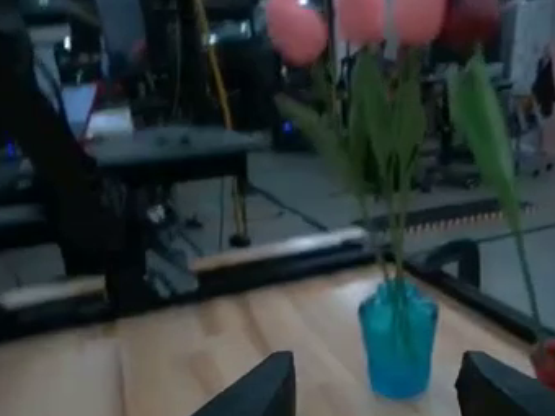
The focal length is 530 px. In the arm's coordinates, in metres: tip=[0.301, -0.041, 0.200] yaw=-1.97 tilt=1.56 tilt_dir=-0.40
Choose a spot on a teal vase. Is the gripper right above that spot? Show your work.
Teal vase: pixel (395, 341)
Going straight down, the gripper lands: below the picture
Offset right in the picture: about 0.030 m
Offset up in the picture: about 0.311 m
Picture right, in the arm's axes = (cos(yaw), sin(yaw)) = (cos(-1.97), sin(-1.97)) = (-0.389, -0.921)
Picture up, in the arm's axes = (-sin(yaw), cos(yaw)) = (0.921, -0.389)
Move = offset right * picture right + offset up * picture up = 0.030 * (-0.389, -0.921) + 0.311 * (0.921, -0.389) = (0.275, -0.149) m
Target = tip + move = (0.301, -0.041) + (0.275, -0.149) = (0.576, -0.190) m
Distance to move = sqrt(0.275^2 + (-0.149)^2) = 0.313 m
Lined up (within 0.02 m)? 0.313 >= 0.02, so no
